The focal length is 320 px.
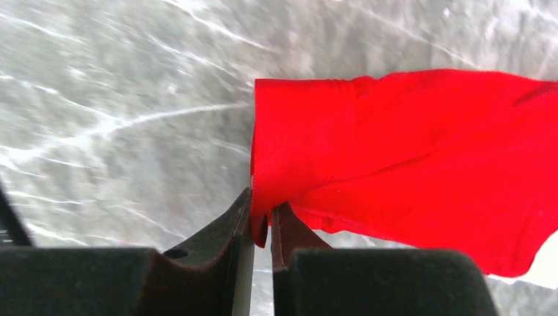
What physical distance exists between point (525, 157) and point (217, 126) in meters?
0.15

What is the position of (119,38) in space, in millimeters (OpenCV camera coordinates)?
(-63, -47, 122)

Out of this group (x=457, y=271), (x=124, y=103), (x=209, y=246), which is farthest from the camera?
(x=124, y=103)

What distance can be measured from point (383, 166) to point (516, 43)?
0.08 m

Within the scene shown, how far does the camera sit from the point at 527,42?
14.0 centimetres

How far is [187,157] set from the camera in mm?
152

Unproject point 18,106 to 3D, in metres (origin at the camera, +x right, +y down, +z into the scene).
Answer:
(-0.111, -0.022, 0.132)

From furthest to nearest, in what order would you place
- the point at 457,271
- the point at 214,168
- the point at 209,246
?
the point at 214,168, the point at 209,246, the point at 457,271

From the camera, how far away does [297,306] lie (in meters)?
0.03

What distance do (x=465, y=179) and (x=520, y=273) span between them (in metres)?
0.08

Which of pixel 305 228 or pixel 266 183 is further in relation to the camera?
pixel 266 183

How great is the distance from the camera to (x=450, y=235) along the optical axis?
6.81 inches

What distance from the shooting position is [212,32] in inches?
4.91

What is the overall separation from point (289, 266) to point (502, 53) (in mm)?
158

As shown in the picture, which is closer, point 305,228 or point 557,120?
point 305,228

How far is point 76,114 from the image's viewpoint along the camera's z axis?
5.35 inches

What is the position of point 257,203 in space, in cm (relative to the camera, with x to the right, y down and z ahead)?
(-0.8, 1.7, 11.6)

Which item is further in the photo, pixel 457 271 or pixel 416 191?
pixel 416 191

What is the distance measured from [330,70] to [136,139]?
0.307 ft

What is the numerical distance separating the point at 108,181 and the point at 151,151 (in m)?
0.03

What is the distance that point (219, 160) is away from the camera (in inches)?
6.13

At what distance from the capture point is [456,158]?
151 millimetres

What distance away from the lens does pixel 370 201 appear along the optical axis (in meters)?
0.16
